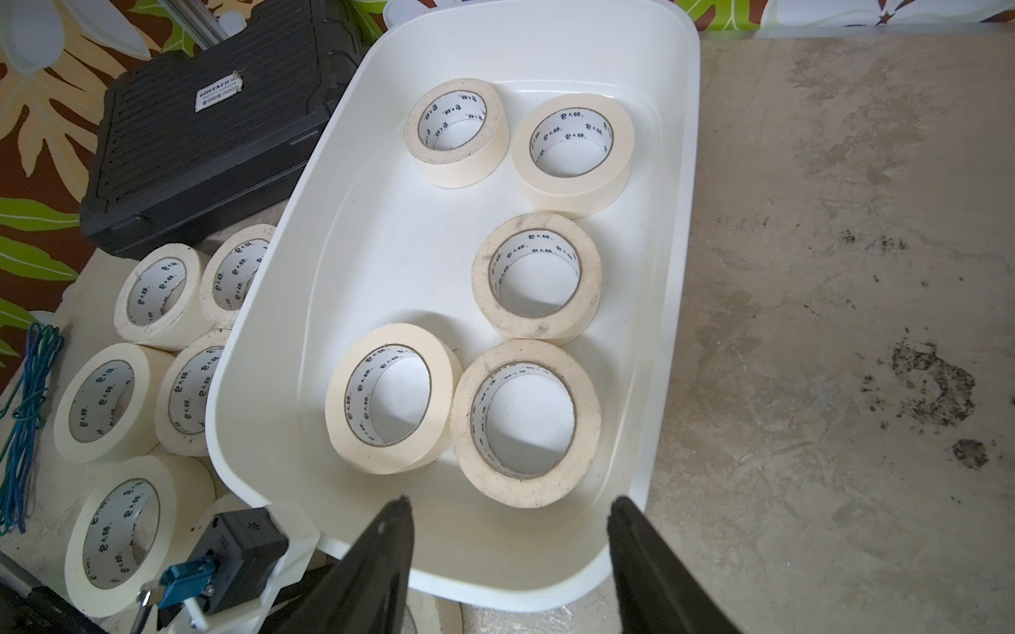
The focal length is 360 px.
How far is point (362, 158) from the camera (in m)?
0.381
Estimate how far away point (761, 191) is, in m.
0.329
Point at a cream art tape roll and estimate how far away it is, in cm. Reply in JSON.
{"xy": [572, 150], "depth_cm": 38.8}
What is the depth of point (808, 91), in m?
0.354
